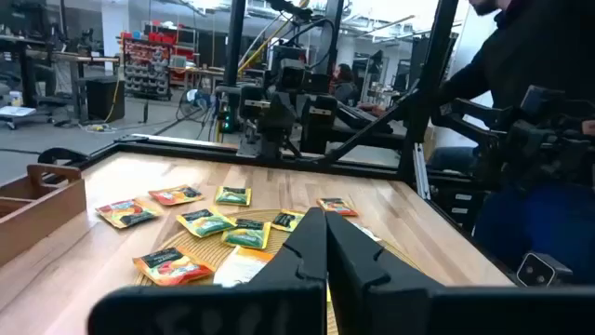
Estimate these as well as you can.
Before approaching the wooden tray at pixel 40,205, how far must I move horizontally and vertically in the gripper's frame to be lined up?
left 13 inches and down 5 inches
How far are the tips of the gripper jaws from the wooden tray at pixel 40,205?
~17 inches
